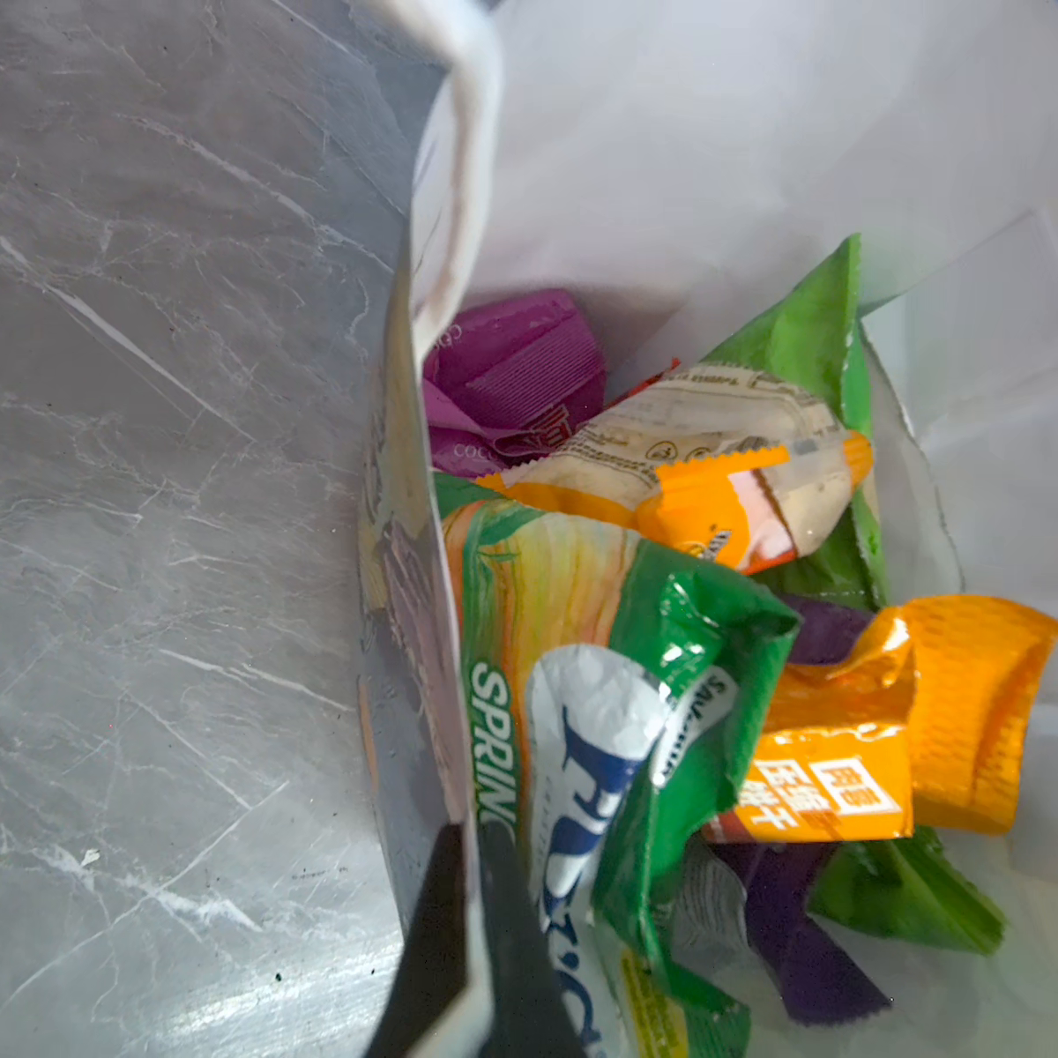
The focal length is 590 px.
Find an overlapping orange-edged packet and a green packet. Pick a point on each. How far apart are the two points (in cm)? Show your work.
Overlapping orange-edged packet: pixel (892, 743), depth ~ 11.5 cm
Green packet: pixel (622, 644), depth ~ 10.5 cm
Difference across the image ~ 5.8 cm
Depth difference = 11.5 - 10.5 = 1.0 cm
Total distance = sqrt(difference across the image**2 + depth difference**2) = sqrt(5.8**2 + 1.0**2) = 5.9 cm
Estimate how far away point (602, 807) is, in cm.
10.7
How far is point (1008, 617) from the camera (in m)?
0.12
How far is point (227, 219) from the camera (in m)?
0.36
